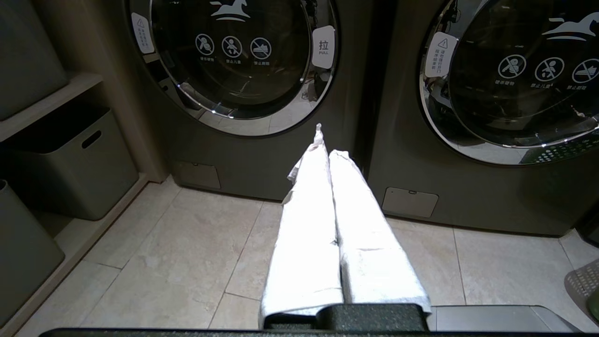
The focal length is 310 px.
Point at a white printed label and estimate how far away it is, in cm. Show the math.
Pixel: (443, 42)
Edges: (428, 52), (451, 59)
Size in pixels = √((451 − 428)² + (59 − 52)²) = 24 px
Real size ≈ 5.4 cm
Depth = focal length × real size / size in pixels = 310 × 5.4 / 24 = 69.8 cm
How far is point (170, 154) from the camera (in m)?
1.083
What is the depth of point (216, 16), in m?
0.744
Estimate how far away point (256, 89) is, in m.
0.851
